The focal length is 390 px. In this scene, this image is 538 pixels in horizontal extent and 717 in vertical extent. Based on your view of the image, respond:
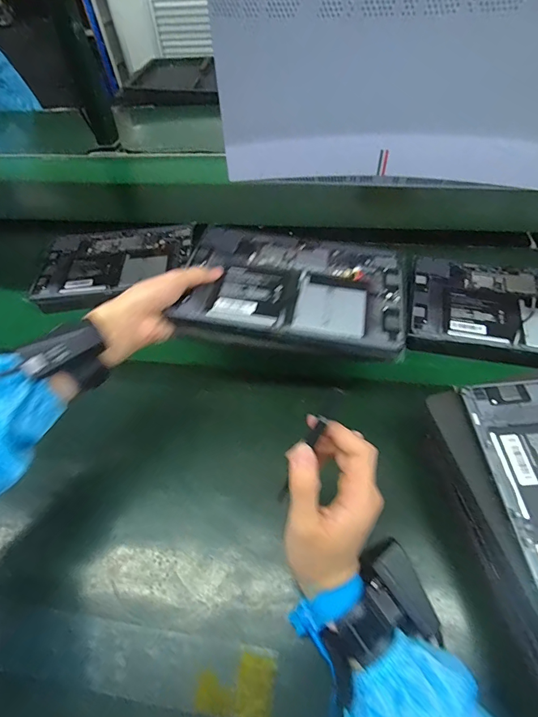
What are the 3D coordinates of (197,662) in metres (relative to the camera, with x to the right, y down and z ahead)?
(-0.062, 0.261, 0.331)

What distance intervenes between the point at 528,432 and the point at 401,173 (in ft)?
1.409

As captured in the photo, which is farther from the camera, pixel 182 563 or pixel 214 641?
pixel 182 563

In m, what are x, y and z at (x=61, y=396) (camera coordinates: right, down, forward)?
(-0.192, 0.035, 0.356)

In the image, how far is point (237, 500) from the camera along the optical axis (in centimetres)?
41.5

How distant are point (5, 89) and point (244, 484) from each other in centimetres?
191.6

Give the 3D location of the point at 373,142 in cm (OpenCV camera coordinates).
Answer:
(15.2, -31.5, 56.1)

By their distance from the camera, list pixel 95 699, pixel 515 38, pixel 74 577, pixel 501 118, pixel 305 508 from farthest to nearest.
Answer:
pixel 501 118 → pixel 515 38 → pixel 74 577 → pixel 95 699 → pixel 305 508

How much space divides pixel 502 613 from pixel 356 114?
603mm

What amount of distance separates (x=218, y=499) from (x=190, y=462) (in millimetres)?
56

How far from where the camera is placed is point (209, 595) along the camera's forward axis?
0.360 m

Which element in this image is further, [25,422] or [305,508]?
[25,422]

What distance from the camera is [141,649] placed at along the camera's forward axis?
0.339 metres

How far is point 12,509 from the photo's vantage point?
0.415 meters

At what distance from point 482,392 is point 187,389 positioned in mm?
338

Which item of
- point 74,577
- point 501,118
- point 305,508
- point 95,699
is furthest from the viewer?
point 501,118

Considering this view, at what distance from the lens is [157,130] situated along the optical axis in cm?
132.6

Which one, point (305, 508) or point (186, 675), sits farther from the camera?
point (186, 675)

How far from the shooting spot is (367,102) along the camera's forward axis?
0.527 m

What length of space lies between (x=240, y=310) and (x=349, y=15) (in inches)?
14.94

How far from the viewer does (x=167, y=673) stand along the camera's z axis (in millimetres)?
327

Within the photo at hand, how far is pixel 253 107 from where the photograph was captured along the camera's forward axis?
0.573 m

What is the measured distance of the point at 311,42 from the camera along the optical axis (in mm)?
492
